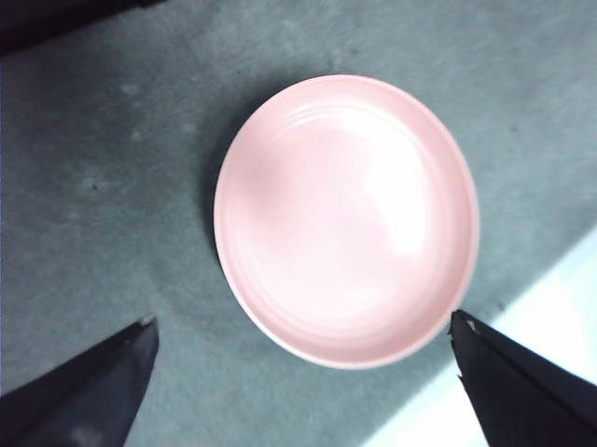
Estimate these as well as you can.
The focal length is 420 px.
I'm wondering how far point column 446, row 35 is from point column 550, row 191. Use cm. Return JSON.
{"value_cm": 17.2}

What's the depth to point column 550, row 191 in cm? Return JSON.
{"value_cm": 39.6}

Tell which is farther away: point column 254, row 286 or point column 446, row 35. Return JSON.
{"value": "point column 446, row 35"}

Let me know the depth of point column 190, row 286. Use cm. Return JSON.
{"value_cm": 28.5}

